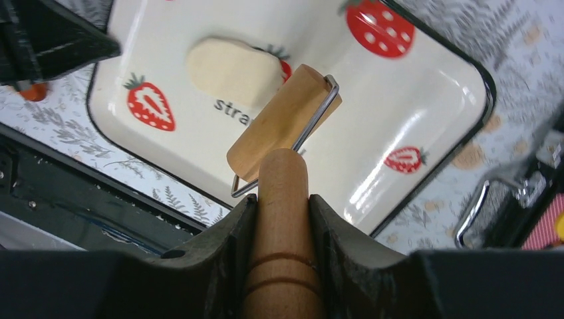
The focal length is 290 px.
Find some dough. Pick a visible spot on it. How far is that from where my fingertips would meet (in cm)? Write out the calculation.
Where the fingertips would meet: at (283, 198), depth ~ 14.9 cm
Dough: at (235, 72), depth ~ 28.8 cm
Ahead = object depth - fingertip depth = 28.8 - 14.9 = 13.9 cm
Right of the fingertips ~ -4.8 cm
Down from the fingertips ~ -10.9 cm
Distance = sqrt(ahead**2 + right**2 + down**2) = sqrt(13.9**2 + (-4.8)**2 + (-10.9)**2) = 18.3 cm
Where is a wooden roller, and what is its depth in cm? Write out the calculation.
Location: (273, 132)
Edges: (238, 175), (321, 75)
Apparent size = sqrt((321 - 238)**2 + (175 - 75)**2) = 130 px
Actual size ~ 9.5 cm
Distance from the camera = focal length * actual size / apparent size = 290 * 9.5 / 130 = 21.2 cm
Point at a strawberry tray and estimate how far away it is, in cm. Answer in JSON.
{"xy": [418, 90], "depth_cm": 27.4}
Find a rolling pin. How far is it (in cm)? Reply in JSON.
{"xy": [282, 285], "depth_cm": 9.6}
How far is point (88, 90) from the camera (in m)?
0.316
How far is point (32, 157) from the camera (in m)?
0.363
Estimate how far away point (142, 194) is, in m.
0.371
